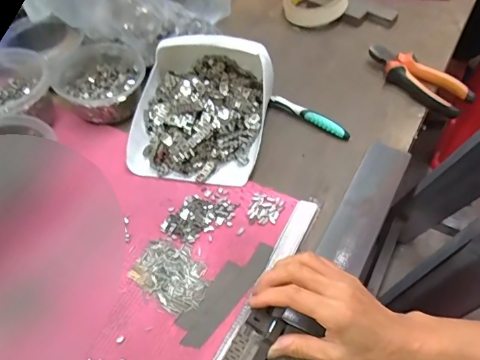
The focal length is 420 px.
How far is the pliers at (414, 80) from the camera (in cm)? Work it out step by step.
Opposite edges: (370, 45), (470, 103)
Physical span across the view ≈ 15.5 cm
Apparent span = √((470 − 370)² + (103 − 45)²) = 116 px
Distance = focal length × physical span ÷ apparent span = 420 × 15.5 ÷ 116 = 56.1 cm
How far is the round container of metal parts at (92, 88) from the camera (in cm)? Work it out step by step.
Opposite edges: (51, 79), (144, 79)
Physical span across the view ≈ 12.0 cm
Apparent span = 144 − 51 = 93 px
Distance = focal length × physical span ÷ apparent span = 420 × 12.0 ÷ 93 = 54.2 cm
